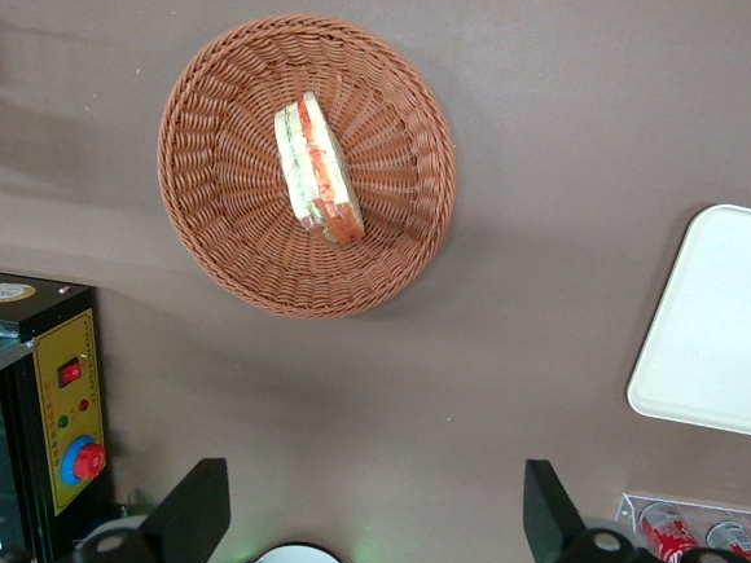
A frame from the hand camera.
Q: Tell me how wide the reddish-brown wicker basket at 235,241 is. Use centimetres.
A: 29.1 centimeters
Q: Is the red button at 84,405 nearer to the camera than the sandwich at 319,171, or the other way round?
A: the sandwich
